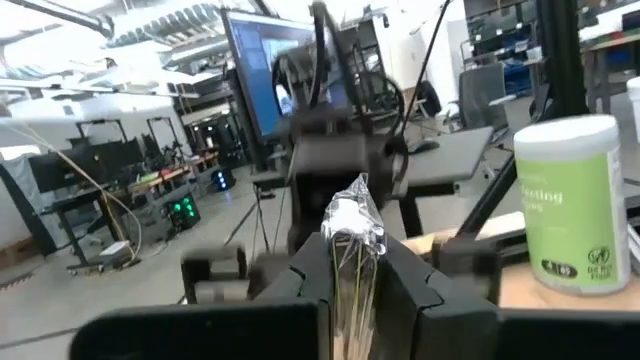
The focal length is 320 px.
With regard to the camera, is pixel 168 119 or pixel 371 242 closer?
pixel 371 242

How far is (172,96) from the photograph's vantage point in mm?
5497

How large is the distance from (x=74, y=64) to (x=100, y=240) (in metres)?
2.600

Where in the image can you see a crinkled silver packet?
(352,222)

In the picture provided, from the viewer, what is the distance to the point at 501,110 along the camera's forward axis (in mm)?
3067

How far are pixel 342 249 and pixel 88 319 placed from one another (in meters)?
3.488

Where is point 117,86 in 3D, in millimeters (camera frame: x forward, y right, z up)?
(5049, -3227, 1522)

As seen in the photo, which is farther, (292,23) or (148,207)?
(148,207)

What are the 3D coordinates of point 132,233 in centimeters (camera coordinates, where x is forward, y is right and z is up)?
(427.2, -252.5, -66.8)

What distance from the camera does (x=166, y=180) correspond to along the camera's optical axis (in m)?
4.867

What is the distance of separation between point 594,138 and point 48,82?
609.2 centimetres

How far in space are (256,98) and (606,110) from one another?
4.227 meters

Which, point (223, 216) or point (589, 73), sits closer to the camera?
point (589, 73)

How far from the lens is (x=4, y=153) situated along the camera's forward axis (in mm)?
4375

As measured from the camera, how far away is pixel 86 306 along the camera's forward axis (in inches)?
117.36

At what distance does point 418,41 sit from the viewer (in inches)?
202.16

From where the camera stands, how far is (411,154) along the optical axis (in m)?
1.141

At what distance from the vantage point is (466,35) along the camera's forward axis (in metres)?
4.939
